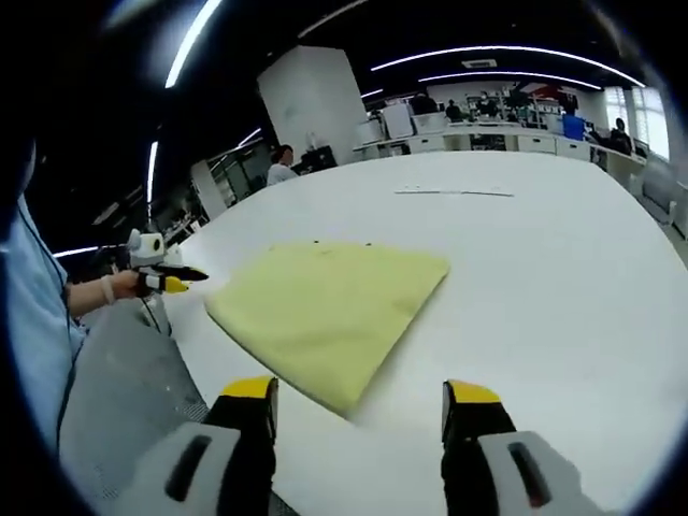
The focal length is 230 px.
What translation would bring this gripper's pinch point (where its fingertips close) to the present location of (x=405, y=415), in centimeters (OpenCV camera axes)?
(2.5, 4.8, 1.2)

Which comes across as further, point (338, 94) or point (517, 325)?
point (338, 94)

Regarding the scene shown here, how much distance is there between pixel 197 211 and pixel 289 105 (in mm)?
3674

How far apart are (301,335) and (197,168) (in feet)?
20.25

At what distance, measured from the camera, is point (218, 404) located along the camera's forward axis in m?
0.07

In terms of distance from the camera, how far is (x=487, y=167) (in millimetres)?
550

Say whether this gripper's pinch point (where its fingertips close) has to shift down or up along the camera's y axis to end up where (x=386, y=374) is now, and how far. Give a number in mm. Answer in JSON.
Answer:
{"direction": "down", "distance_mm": 27}

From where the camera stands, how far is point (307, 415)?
0.531 ft

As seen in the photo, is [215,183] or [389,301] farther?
[215,183]

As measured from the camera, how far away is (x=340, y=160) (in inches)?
102.53

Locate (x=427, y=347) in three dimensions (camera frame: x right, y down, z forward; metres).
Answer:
(0.062, 0.063, 0.181)

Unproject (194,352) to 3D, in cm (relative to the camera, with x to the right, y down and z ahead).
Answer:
(-25.4, 12.3, 27.7)

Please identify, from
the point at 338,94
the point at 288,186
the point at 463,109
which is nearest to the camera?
the point at 288,186

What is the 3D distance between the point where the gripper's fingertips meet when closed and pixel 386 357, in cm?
6.4

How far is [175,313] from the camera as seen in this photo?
40.9cm

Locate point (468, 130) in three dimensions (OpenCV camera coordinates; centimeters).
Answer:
(119.1, -151.8, 183.9)

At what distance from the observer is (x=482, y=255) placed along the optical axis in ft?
0.86

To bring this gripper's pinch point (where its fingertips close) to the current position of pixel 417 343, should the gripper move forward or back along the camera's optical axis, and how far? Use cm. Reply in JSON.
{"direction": "forward", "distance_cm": 6.0}

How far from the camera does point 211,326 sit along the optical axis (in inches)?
12.47

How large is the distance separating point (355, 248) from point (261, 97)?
3.77m

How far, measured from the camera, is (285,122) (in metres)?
2.59

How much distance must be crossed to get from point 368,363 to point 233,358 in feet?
0.58

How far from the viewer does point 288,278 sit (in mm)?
335

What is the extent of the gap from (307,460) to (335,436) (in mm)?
31

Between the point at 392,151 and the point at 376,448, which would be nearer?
the point at 376,448

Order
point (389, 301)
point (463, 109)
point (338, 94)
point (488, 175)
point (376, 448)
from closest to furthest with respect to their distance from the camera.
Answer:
1. point (376, 448)
2. point (389, 301)
3. point (488, 175)
4. point (338, 94)
5. point (463, 109)

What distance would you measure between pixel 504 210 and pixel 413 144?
2081mm
